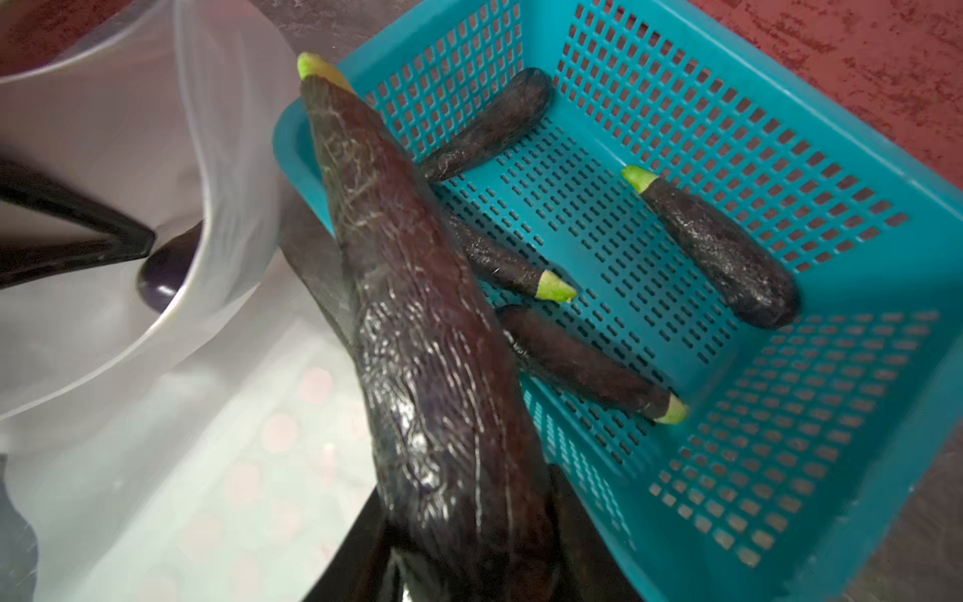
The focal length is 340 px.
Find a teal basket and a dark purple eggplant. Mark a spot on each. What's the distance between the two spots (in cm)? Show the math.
Teal basket: at (744, 504), depth ≈ 17.8 cm
Dark purple eggplant: at (516, 109), depth ≈ 28.3 cm
Offset across the image ≈ 27.0 cm
Depth offset = 28.3 - 17.8 = 10.5 cm
Distance = √(offset across the image² + depth offset²) = √(27.0² + 10.5²) = 29.0 cm
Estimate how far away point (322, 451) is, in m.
0.256
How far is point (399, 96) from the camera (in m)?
0.246
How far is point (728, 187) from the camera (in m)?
0.255
